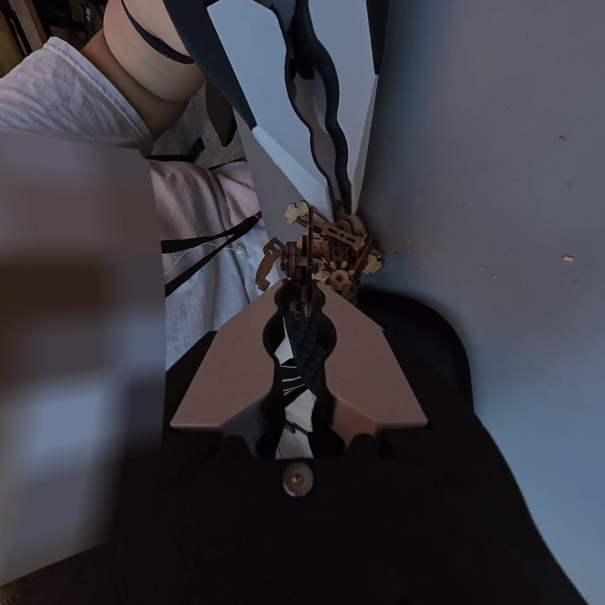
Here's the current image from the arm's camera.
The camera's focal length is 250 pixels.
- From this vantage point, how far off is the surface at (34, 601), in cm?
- Looks like 4.0 centimeters.
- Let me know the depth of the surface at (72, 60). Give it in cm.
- Close to 28.5 centimeters.
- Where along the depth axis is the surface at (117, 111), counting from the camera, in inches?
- About 12.5 inches.
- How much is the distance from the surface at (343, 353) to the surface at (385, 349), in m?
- ~0.015 meters
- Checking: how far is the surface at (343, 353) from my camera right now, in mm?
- Approximately 85 millimeters.
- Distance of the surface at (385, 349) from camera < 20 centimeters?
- Yes
